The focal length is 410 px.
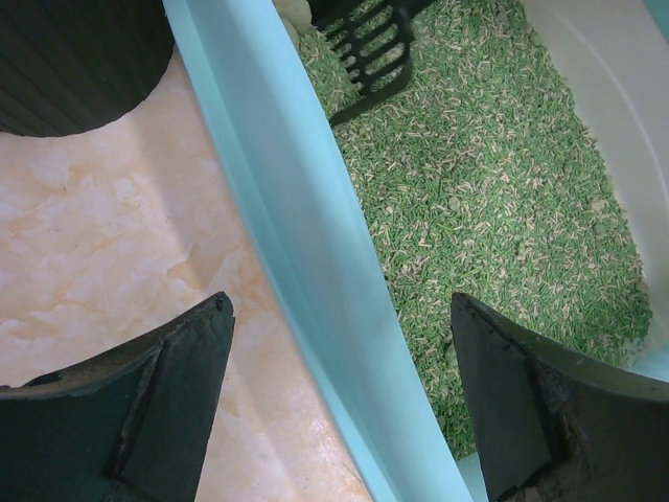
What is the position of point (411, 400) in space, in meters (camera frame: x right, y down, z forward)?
(0.031, 0.064, 0.176)

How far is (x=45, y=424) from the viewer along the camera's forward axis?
5.6 centimetres

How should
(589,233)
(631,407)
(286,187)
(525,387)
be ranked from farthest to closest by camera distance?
(589,233), (286,187), (525,387), (631,407)

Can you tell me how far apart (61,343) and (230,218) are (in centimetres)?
14.6

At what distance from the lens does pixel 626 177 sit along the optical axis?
0.350 meters

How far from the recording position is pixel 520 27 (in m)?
0.356

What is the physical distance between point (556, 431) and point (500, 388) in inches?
1.05

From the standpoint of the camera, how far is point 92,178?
0.988 ft

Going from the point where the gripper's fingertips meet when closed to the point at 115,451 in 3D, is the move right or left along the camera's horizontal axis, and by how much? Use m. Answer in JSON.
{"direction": "left", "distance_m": 0.042}

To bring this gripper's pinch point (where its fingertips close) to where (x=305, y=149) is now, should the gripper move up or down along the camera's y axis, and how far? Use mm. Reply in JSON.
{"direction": "up", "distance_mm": 59}

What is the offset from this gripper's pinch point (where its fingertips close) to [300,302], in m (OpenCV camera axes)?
(-0.021, 0.007, 0.061)

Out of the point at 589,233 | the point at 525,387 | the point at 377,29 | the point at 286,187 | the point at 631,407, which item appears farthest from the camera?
the point at 589,233

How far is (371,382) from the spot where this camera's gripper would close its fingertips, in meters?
0.050

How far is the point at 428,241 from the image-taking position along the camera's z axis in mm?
307

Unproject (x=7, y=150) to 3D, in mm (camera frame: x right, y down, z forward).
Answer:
(-241, -74, 292)

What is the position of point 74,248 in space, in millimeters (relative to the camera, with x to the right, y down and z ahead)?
(-191, -2, 292)

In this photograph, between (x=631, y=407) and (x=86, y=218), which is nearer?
(x=631, y=407)

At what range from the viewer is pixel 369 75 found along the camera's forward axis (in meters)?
0.302

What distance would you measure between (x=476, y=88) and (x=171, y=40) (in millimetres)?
245

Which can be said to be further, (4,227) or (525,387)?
(4,227)

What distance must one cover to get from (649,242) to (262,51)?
363 millimetres

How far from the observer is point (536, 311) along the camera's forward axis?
0.332 metres

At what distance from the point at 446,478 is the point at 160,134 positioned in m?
0.300

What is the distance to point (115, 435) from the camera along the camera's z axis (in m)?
0.073

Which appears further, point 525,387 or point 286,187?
point 286,187

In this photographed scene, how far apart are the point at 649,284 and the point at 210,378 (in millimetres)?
387

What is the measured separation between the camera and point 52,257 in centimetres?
28.8
